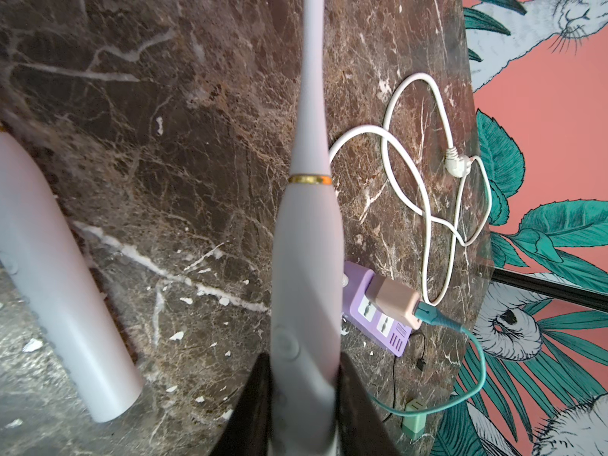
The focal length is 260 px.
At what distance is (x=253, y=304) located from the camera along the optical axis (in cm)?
21.0

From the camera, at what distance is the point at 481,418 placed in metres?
0.665

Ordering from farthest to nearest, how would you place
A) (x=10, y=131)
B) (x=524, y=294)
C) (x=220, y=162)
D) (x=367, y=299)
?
(x=524, y=294), (x=367, y=299), (x=220, y=162), (x=10, y=131)

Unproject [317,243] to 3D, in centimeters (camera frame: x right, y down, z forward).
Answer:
(0.4, 0.4, 7.4)

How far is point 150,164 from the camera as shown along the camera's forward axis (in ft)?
0.481

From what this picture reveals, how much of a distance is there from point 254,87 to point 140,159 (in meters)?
0.088

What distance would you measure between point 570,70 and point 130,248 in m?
0.626

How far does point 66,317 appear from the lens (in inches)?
4.60

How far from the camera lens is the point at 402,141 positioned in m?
0.325

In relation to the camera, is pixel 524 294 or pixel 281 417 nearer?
pixel 281 417

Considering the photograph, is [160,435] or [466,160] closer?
[160,435]

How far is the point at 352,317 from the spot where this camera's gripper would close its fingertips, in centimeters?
17.7

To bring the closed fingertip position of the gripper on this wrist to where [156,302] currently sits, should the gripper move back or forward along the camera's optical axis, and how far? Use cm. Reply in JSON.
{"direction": "forward", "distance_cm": 6.4}

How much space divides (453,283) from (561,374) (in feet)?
1.323

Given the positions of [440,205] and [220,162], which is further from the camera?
[440,205]

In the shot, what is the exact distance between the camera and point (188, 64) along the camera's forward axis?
15.0 cm

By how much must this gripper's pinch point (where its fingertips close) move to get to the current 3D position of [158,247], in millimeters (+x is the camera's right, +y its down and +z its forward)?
(-89, -37, 60)

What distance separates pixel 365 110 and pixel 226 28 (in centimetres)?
15.5

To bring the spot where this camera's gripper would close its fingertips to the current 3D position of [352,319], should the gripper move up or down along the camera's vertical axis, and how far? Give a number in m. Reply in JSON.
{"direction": "down", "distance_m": 0.040}

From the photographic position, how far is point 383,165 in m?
0.301

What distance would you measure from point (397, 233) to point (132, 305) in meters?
0.307

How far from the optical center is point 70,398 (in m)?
0.139

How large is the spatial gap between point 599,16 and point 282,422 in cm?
58.5

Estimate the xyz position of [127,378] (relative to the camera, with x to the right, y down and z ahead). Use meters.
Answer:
(-0.095, 0.076, 0.139)

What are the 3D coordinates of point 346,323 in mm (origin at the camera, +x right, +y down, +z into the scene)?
(50, 105, 303)

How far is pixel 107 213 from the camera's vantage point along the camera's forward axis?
0.137 m

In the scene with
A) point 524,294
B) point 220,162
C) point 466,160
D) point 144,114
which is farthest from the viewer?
point 524,294
